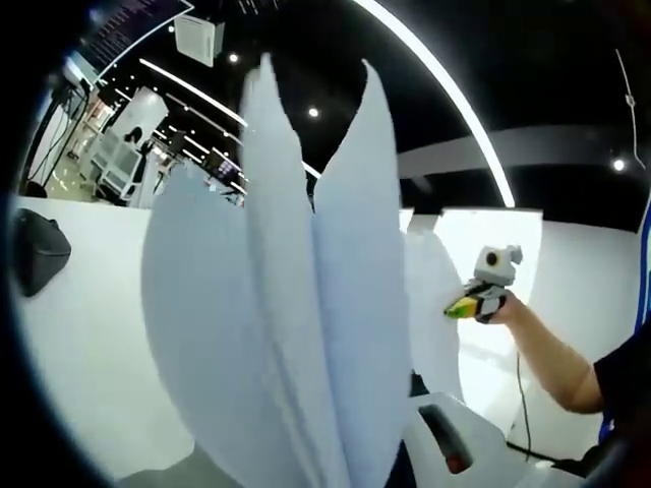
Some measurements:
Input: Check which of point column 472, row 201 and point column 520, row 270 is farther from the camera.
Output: point column 472, row 201
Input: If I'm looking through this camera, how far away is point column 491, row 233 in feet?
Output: 8.2 feet
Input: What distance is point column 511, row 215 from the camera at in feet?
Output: 7.7 feet
